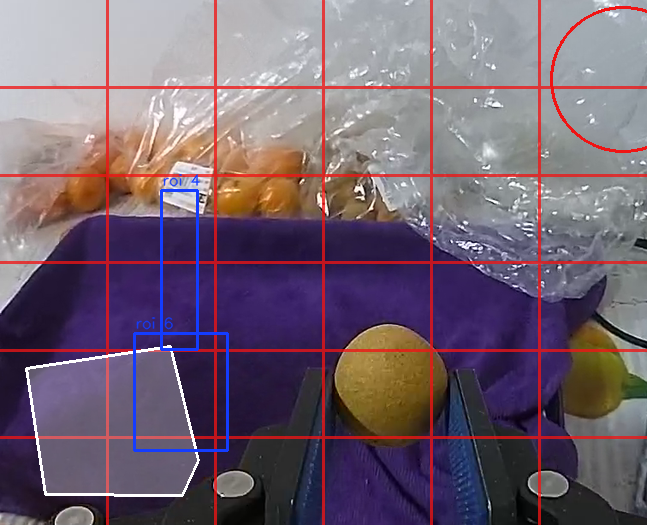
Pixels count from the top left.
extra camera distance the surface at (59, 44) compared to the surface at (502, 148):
19.7 cm.
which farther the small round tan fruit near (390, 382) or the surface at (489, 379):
The surface at (489, 379).
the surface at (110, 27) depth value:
47.8 cm.
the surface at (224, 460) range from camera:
24.2 cm.
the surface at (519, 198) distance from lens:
29.5 cm.
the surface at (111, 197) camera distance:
48.4 cm.
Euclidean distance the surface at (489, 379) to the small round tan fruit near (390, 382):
15.7 cm.
